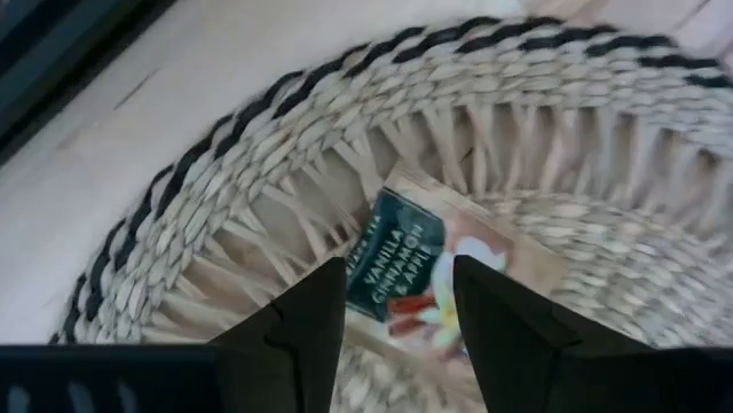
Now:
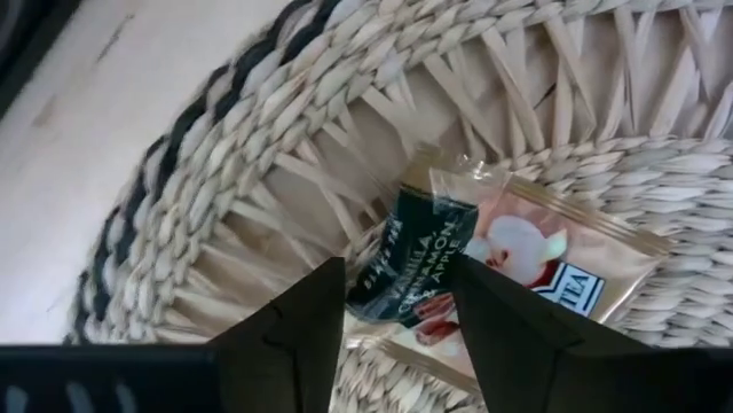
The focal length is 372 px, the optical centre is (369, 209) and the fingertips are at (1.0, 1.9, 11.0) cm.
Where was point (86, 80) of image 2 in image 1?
[106, 120]
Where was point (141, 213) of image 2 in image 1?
[144, 227]
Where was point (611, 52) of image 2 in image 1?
[508, 130]
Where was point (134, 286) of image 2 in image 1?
[127, 289]
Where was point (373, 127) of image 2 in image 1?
[339, 171]
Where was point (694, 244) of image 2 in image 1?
[572, 270]
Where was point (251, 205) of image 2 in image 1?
[239, 224]
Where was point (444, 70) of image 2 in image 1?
[395, 132]
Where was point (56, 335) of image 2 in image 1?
[45, 333]
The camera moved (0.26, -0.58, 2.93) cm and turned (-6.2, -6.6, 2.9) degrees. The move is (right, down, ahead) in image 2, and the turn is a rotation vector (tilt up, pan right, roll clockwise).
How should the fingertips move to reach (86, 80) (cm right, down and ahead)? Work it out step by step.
Match in image 1: (106, 120)
Lens distortion: small
Without the rotation = (106, 120) rotated by (6.2, 6.6, -2.9) degrees = (154, 96)
Shift in x = 154 - 86 = 68 px
Pixels from centre = 154 - 369 = -215 px
Depth = (focal length × move right - pixels from centre × move ahead) / shift = (372 × 0.26 - (-215) × 2.93) / 68 = (96.72 - (-629.95)) / 68 = 726.67 / 68 = 10.7 cm
Right of the camera ≈ -8.3 cm
Down from the camera ≈ -3.8 cm
Offset = (right, down, depth) - fingertips = (-8.3, -3.8, 10.7) - (1.0, 1.9, 11.0) = (-9.3, -5.7, -0.3) cm
If I closed now, would that point be between the fingertips? no
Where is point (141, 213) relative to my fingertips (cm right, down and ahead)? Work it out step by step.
Match in image 1: (144, 227)
Lens distortion: small
Without the rotation = (144, 227) rotated by (6.2, 6.6, -2.9) degrees = (199, 196)
Shift in x = 199 - 141 = 58 px
Pixels from centre = 199 - 369 = -170 px
Depth = (focal length × move right - pixels from centre × move ahead) / shift = (372 × 0.26 - (-170) × 2.93) / 58 = (96.72 - (-498.1)) / 58 = 594.82 / 58 = 10.3 cm
Right of the camera = (x - centre x) × depth / focal length = (141 - 369) × 10.3 / 372 = -6.3 cm
Down from the camera = (y - centre y) × depth / focal length = (213 - 209) × 10.3 / 372 = 0.1 cm
Offset = (right, down, depth) - fingertips = (-6.3, 0.1, 10.3) - (1.0, 1.9, 11.0) = (-7.3, -1.8, -0.7) cm
If I closed now, would that point be between the fingertips? no
